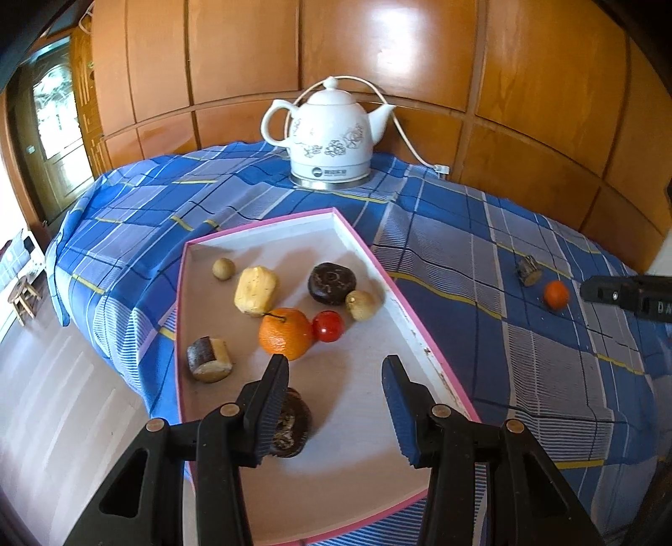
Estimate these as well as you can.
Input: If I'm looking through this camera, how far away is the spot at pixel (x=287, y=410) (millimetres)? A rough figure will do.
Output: 149mm
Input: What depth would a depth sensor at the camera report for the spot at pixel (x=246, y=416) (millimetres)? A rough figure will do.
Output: 74mm
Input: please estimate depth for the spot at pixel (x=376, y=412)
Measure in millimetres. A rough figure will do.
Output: 173mm
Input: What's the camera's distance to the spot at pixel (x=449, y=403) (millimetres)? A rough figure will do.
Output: 165mm
